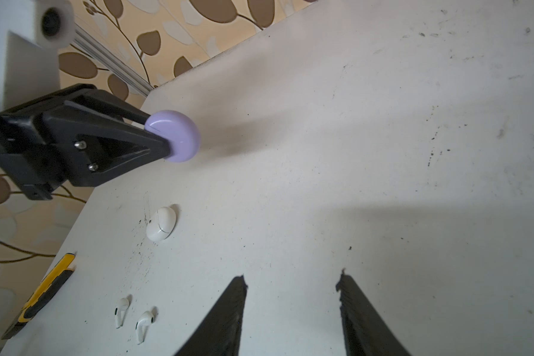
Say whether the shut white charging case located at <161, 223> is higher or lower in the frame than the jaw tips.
Higher.
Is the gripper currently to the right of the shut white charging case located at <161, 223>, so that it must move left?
Yep.
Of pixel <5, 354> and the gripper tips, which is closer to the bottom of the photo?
Pixel <5, 354>.
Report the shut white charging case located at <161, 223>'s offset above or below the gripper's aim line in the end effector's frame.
Down 11.0 cm.
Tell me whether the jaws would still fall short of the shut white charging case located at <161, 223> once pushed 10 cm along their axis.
Yep.
